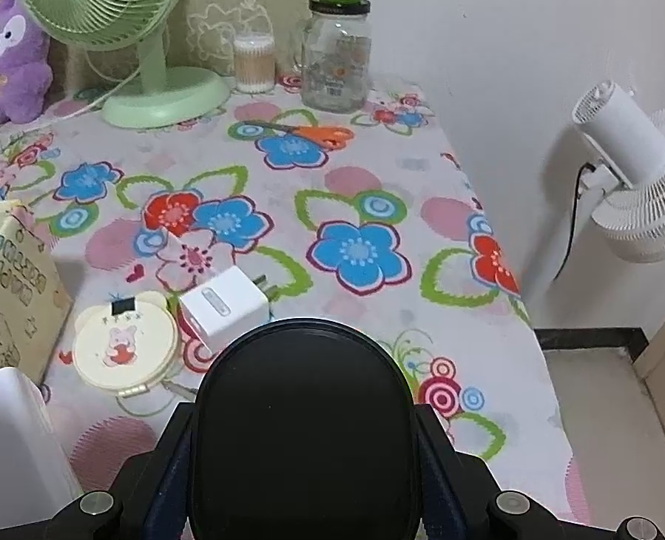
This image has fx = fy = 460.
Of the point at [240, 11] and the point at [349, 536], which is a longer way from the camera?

point at [240, 11]

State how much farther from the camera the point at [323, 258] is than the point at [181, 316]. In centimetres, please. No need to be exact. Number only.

5

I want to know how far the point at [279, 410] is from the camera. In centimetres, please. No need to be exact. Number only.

11

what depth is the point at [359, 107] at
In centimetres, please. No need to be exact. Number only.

56

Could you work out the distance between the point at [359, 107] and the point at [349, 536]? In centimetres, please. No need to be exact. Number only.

54

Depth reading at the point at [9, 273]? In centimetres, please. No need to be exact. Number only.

21

